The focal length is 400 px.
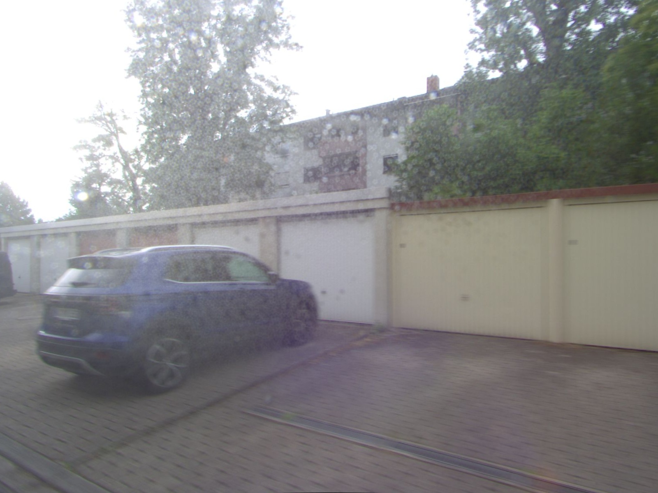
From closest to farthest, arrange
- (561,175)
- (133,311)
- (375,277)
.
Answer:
(133,311)
(375,277)
(561,175)

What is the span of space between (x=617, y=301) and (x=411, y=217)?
11.7ft

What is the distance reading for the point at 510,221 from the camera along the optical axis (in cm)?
694

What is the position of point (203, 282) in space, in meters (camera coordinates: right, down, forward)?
(-1.54, 0.42, 4.95)

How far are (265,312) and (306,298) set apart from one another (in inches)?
41.8

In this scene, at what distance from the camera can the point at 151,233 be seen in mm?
12103

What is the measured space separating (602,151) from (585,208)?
600 cm

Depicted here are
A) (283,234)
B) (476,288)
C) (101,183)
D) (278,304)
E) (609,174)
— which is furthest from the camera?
(101,183)

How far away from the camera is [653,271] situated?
588cm

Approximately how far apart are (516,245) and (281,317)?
4.12m

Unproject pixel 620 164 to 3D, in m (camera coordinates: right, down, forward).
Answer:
(7.89, -2.13, 10.98)

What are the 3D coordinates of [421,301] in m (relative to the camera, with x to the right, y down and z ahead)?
(1.77, 1.02, 7.70)

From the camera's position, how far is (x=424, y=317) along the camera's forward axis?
766cm

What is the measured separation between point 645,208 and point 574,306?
1.70 metres

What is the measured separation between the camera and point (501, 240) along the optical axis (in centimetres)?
699

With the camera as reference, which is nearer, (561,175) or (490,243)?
(490,243)

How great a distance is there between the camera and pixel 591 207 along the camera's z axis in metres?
6.31

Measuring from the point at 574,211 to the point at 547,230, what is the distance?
1.54 feet

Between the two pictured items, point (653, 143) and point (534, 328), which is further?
point (653, 143)

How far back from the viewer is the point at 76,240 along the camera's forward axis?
1415cm

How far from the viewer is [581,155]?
12.1m

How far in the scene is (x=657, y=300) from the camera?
5.87 metres
